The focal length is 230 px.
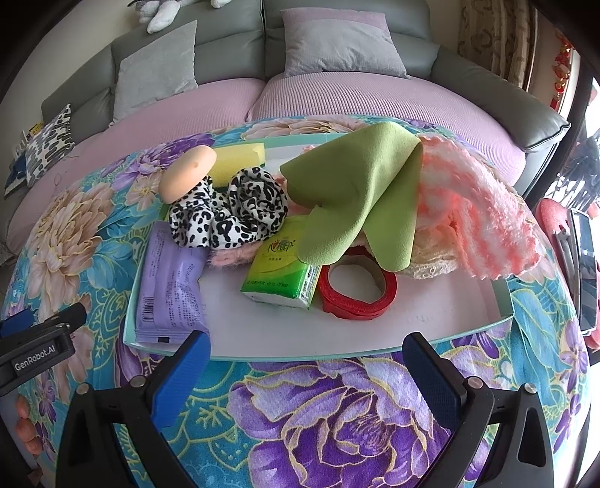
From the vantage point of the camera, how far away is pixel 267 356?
0.147m

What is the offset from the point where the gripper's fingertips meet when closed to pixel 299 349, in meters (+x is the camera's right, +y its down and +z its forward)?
(-0.005, 0.020, 0.019)

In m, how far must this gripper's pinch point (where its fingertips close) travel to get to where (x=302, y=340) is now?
0.026

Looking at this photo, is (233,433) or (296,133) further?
(296,133)

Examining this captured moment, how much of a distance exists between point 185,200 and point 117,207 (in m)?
0.226

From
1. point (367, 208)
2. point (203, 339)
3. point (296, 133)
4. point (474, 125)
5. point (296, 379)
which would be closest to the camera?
point (203, 339)

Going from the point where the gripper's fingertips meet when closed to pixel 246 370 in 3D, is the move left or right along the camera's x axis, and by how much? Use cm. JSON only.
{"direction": "left", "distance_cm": 4.1}

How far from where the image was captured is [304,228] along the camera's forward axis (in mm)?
152

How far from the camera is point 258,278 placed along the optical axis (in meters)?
0.147

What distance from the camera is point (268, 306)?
16.5 cm

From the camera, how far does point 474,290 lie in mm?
157

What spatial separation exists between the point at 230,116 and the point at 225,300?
443mm

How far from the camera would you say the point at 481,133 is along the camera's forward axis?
14.99 inches

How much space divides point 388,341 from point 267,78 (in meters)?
0.994

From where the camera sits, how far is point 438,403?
6.5 centimetres

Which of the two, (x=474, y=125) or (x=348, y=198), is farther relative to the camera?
(x=474, y=125)

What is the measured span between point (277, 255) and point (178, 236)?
76mm

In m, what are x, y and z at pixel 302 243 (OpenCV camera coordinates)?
(-0.001, -0.013, 0.144)

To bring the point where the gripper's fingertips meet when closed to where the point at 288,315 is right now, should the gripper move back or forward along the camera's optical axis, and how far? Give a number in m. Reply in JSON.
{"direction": "forward", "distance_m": 0.031}

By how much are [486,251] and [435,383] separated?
86 mm

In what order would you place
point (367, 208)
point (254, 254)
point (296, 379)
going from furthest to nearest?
point (254, 254) → point (296, 379) → point (367, 208)

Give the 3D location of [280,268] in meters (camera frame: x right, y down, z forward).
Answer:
(-0.015, 0.002, 0.142)

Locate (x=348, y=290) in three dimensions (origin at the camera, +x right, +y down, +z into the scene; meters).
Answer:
(0.033, 0.019, 0.165)

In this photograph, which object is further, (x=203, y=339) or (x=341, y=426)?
(x=341, y=426)

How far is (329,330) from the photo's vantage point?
0.503 ft

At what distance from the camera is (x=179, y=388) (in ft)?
0.236

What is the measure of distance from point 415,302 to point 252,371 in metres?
0.128
